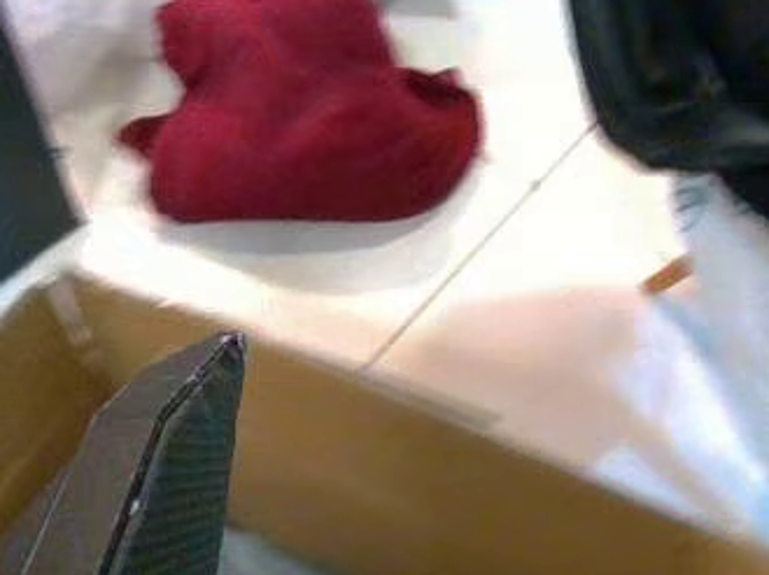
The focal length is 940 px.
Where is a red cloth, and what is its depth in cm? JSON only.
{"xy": [299, 122], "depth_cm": 94.5}
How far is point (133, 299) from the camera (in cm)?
45.3
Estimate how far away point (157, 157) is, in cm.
97.7
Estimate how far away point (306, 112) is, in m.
0.945
